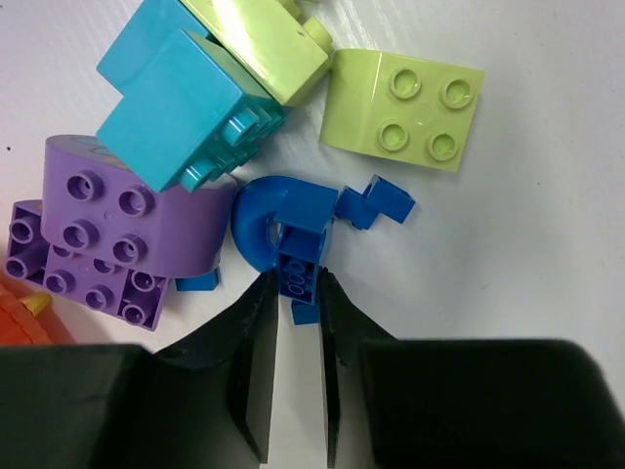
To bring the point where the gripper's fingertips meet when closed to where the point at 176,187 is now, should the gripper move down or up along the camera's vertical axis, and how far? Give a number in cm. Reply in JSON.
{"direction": "up", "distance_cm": 3.3}

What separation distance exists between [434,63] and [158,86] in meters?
0.079

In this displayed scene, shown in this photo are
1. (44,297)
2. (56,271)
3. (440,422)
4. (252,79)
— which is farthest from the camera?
(44,297)

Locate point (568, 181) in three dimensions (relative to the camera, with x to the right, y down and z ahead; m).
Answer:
(0.093, -0.020, 0.140)

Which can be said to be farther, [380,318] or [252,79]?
[380,318]

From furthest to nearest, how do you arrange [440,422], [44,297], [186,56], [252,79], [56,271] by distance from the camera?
[44,297], [56,271], [252,79], [186,56], [440,422]

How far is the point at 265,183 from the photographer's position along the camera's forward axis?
139 mm

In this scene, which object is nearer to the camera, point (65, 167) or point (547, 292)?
point (65, 167)

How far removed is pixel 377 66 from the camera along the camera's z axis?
118 mm

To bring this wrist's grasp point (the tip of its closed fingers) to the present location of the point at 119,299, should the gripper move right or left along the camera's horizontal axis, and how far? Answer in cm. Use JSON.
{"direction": "left", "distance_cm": 7.0}

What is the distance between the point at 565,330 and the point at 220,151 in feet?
0.505

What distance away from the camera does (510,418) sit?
30 millimetres

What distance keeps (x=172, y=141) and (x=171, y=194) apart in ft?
0.119

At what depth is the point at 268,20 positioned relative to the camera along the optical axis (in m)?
0.104

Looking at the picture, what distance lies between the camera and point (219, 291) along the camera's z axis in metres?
0.165

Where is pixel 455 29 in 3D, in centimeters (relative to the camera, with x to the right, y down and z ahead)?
(4.7, -6.9, 12.8)

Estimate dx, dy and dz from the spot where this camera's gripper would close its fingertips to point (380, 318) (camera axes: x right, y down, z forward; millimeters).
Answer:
(34, 17, 13)

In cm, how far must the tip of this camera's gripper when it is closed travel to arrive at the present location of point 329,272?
1.5

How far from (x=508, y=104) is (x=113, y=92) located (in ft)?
0.475

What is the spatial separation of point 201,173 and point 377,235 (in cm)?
8.1

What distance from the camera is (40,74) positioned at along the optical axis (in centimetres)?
14.3

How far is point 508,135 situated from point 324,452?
0.541 ft

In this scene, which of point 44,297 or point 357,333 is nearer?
point 357,333

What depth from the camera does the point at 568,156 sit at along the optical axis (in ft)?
0.451

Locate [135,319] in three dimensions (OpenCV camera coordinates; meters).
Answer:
(-0.071, 0.033, 0.149)

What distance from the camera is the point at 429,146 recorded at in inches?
4.69

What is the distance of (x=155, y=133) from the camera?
84 mm
